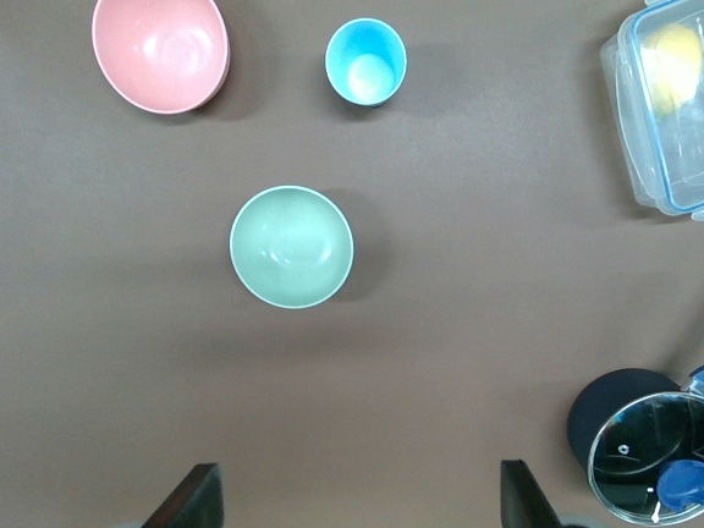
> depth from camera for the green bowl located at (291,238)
The camera sees the green bowl located at (291,238) at a depth of 21.5 inches.
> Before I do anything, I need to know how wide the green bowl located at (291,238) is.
The width across the green bowl located at (291,238) works out to 5.3 inches.
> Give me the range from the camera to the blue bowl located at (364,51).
The picture puts the blue bowl located at (364,51) at a depth of 20.1 inches.
